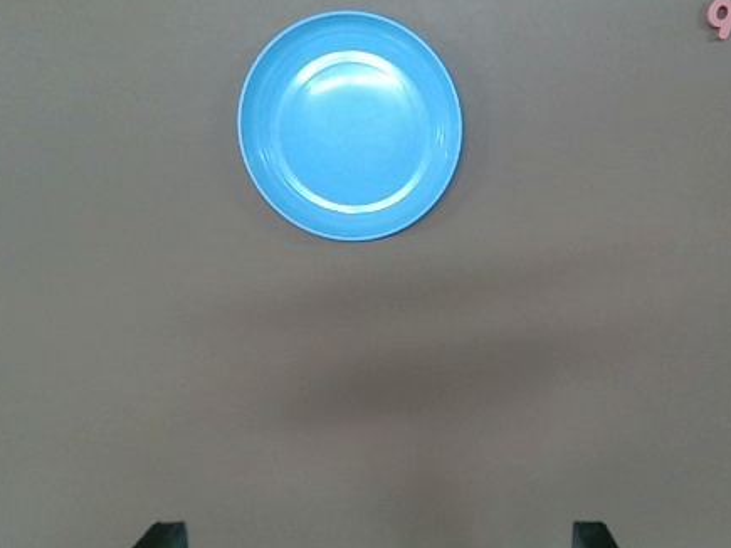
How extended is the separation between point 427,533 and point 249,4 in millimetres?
556

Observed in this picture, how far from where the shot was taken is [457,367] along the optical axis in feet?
2.131

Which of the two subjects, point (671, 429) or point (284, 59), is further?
point (671, 429)

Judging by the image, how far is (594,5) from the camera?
0.563 meters

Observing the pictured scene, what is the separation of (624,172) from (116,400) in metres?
0.552

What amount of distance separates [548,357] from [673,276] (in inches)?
5.71

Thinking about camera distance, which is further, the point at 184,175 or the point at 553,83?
the point at 184,175

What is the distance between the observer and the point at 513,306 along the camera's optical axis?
0.632 m

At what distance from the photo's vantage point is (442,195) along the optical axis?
2.009 feet

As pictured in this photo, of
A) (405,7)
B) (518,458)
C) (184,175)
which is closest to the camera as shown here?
(405,7)

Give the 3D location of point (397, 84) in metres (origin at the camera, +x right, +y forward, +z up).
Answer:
(0.030, 0.587, 0.169)

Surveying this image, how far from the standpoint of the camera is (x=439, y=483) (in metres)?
0.681

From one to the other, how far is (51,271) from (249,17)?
1.011 feet

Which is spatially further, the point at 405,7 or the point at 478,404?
the point at 478,404

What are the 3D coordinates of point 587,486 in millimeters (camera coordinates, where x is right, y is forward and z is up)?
(237, 671, -228)

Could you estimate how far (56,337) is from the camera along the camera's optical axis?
0.672 meters

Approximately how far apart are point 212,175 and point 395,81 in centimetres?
19.1

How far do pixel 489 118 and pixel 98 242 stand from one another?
38.9 cm

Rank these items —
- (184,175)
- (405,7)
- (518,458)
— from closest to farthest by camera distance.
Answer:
1. (405,7)
2. (184,175)
3. (518,458)

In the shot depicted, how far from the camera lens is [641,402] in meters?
0.645

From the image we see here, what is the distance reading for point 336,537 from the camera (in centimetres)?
70.3

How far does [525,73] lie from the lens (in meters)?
0.581

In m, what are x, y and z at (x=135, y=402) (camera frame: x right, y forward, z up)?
(-0.233, 0.682, -0.132)
